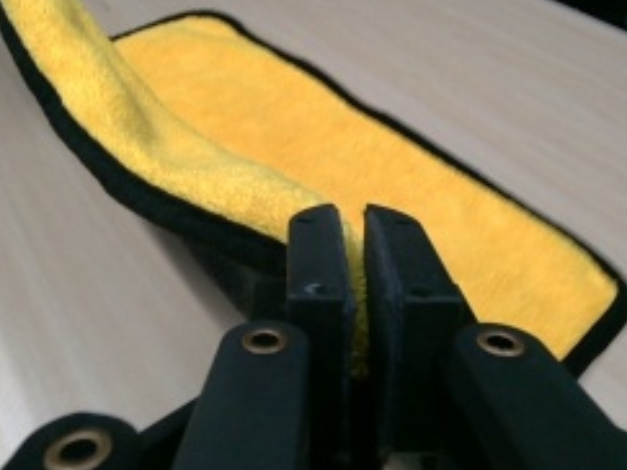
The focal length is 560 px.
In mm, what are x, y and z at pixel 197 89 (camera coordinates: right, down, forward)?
(-78, -98, 369)

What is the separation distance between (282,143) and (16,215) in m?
0.153

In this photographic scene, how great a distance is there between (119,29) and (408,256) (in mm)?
410

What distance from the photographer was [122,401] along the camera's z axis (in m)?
0.228

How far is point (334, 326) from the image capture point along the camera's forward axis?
0.075m

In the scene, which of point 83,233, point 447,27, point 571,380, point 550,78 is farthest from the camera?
point 447,27

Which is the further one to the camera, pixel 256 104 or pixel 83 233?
pixel 256 104

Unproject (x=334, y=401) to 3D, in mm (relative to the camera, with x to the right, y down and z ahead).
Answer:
(3, 22, 77)

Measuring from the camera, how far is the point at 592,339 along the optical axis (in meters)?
0.253

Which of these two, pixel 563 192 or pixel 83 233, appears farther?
pixel 563 192

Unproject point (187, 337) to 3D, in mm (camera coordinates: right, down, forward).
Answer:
(-56, 45, 248)

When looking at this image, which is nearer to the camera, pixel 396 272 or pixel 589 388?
pixel 396 272

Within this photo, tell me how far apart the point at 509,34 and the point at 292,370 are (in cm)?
43.4

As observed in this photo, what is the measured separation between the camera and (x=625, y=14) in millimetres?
1700

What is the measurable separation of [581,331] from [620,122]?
0.176m

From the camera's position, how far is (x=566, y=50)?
0.418 metres

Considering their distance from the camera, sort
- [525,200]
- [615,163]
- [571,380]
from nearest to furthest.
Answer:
[571,380] < [525,200] < [615,163]

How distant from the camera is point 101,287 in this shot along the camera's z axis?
26.4cm

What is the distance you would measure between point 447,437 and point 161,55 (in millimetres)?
377

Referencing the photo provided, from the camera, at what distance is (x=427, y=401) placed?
0.258 feet

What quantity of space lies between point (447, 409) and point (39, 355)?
0.216 meters

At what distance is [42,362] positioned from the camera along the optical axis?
0.237 metres

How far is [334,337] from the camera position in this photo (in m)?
0.075
